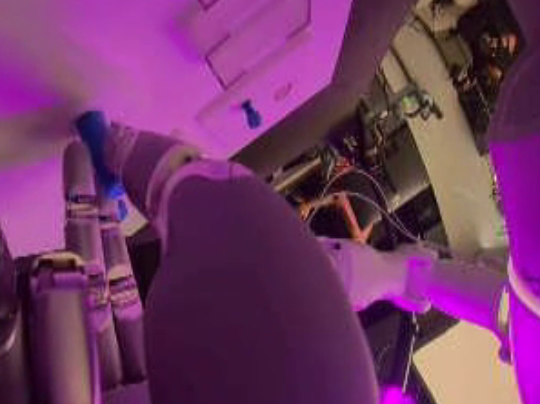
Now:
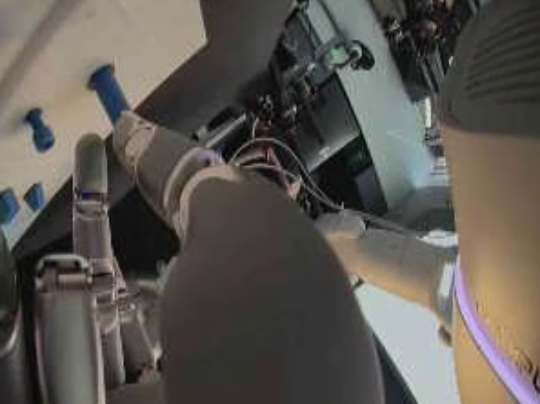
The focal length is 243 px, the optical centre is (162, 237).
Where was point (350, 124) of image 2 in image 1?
[420, 174]
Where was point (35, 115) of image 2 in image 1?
[249, 100]
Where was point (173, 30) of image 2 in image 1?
[319, 69]
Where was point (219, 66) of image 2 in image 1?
[327, 103]
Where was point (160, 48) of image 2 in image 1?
[308, 80]
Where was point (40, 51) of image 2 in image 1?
[274, 60]
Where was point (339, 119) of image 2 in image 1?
[410, 168]
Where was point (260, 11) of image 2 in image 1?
[364, 62]
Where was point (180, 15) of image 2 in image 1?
[326, 60]
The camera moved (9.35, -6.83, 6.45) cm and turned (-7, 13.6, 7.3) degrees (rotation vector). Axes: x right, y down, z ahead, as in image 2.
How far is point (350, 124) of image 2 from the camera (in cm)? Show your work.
Match in image 1: (420, 174)
Lens distortion: too large to triangulate
Depth by eye ~ 114.2 cm
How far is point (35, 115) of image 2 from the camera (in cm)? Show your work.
Match in image 1: (249, 100)
Lens distortion: too large to triangulate
Depth by eye ~ 12.9 cm
